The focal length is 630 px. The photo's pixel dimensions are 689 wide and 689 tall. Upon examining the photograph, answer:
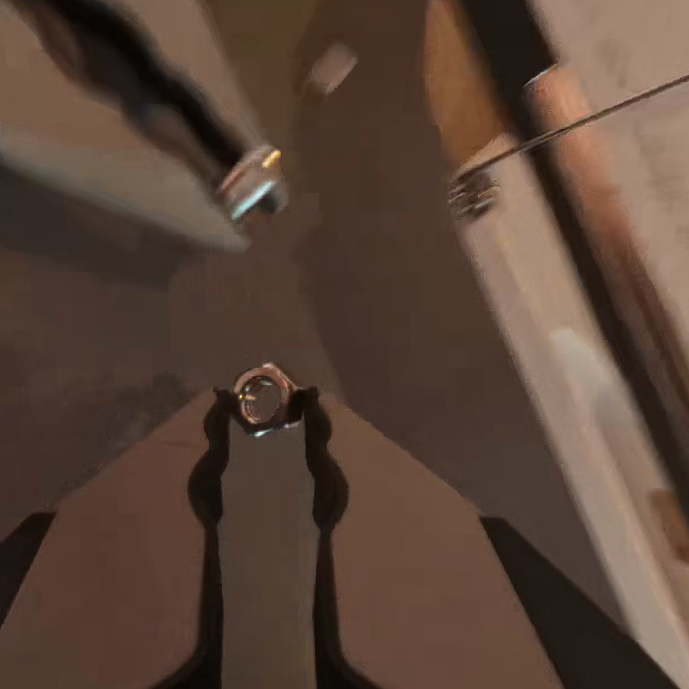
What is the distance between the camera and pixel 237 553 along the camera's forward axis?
0.217 metres

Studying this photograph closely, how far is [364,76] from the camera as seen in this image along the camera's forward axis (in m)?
0.286

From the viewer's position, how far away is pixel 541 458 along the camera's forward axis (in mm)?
250

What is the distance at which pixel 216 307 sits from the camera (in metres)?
0.244

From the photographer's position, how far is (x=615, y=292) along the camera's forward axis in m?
0.161

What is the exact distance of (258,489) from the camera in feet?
0.739
